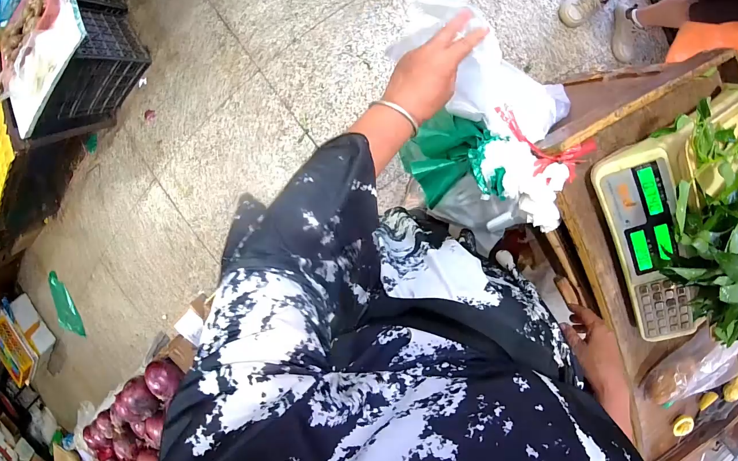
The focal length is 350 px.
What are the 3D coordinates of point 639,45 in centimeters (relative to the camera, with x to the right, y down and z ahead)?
(99.1, -74.8, 91.0)

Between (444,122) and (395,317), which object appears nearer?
(395,317)

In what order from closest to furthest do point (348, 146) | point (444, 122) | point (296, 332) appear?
1. point (296, 332)
2. point (348, 146)
3. point (444, 122)

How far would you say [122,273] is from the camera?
4.564 feet

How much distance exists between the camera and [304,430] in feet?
0.522

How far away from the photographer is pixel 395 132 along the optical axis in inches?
13.34

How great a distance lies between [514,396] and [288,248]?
19.0 centimetres

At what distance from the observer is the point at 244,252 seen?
252 mm

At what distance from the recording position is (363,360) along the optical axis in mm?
307

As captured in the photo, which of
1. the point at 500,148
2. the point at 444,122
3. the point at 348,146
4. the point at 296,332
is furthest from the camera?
the point at 444,122

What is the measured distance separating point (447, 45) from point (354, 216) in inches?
8.20

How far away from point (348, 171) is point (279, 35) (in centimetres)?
100.7

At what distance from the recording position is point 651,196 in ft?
1.066

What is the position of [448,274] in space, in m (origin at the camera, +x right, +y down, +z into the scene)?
(0.089, 0.049, 0.386)

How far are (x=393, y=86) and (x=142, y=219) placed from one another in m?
1.367

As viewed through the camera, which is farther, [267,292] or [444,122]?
[444,122]

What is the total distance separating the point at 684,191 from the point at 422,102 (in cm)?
30.1

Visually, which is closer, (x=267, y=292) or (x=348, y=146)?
(x=267, y=292)

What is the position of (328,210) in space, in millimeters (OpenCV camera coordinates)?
(-33, -16, 282)

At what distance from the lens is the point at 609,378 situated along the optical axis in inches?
13.11

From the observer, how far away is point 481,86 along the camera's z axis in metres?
0.410

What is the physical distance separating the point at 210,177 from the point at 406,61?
1.061m

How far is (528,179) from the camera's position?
0.393 metres
